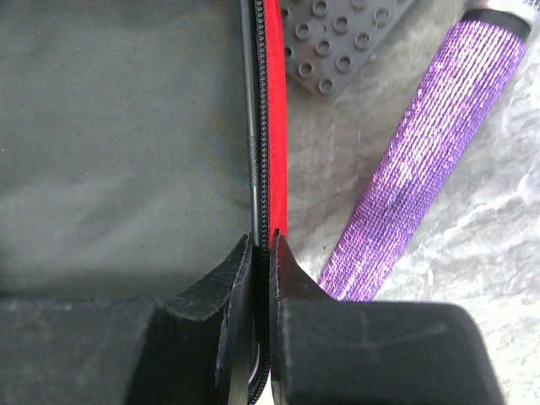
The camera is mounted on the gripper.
camera range to the spot at (x=304, y=35): 20 centimetres
range to the spot at (x=441, y=224): 22 centimetres
depth reading for the spot at (x=16, y=119): 22 centimetres
the spot at (x=172, y=154) range from camera: 20 centimetres
shallower of the spot at (x=272, y=62) and the spot at (x=314, y=255): The spot at (x=272, y=62)
measured distance the spot at (x=314, y=255) to the spot at (x=172, y=154): 12 centimetres
